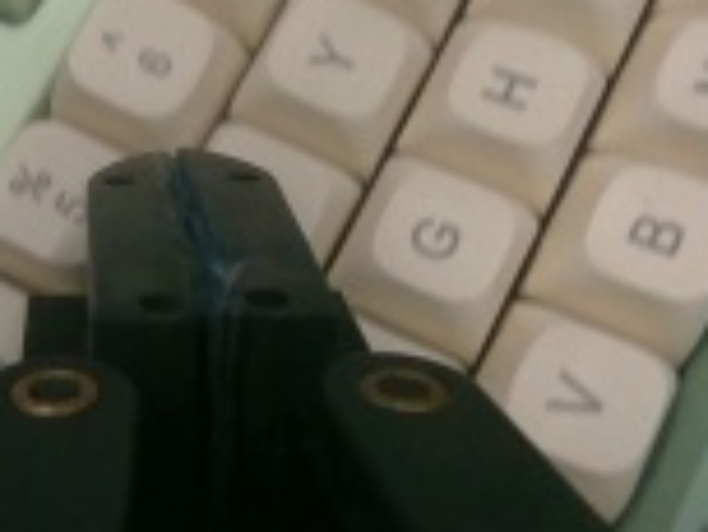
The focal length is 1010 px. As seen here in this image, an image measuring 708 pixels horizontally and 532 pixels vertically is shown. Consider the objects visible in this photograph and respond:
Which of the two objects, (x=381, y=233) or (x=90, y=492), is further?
(x=381, y=233)

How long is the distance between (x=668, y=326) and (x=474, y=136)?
0.027 meters

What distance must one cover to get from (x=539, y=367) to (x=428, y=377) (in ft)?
0.085

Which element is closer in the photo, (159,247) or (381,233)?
(159,247)

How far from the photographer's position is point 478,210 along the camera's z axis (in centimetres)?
11.0

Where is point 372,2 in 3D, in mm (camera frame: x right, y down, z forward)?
(1, -29, 117)

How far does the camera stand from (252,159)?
0.361 ft

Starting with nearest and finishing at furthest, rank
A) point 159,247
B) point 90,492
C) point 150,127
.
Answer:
point 90,492 → point 159,247 → point 150,127

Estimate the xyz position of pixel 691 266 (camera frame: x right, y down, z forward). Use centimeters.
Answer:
(3.2, 0.0, 10.9)

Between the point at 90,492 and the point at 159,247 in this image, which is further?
the point at 159,247

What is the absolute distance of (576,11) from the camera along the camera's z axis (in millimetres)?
118

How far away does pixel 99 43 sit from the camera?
0.109m

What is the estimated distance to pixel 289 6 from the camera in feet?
0.378

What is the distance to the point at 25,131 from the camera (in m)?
0.105

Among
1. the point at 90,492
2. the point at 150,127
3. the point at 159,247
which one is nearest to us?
the point at 90,492

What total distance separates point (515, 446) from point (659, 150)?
50mm

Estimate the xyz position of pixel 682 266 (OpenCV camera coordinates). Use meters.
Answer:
(0.031, 0.000, 0.109)

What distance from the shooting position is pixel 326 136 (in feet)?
0.367

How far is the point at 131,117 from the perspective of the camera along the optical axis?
108 millimetres

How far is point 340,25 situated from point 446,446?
0.058 metres

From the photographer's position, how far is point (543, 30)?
0.117m

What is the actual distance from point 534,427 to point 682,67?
4.2 cm

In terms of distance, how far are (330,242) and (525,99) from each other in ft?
0.084
